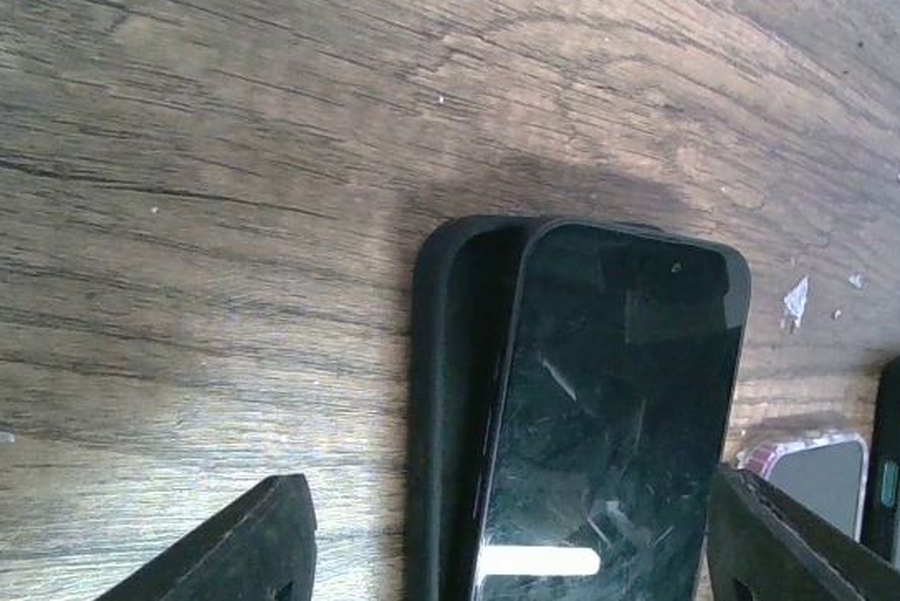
the phone case at (454, 307) offset from fingertips: left by 1.1 cm; up by 1.0 cm; forward by 4.6 cm
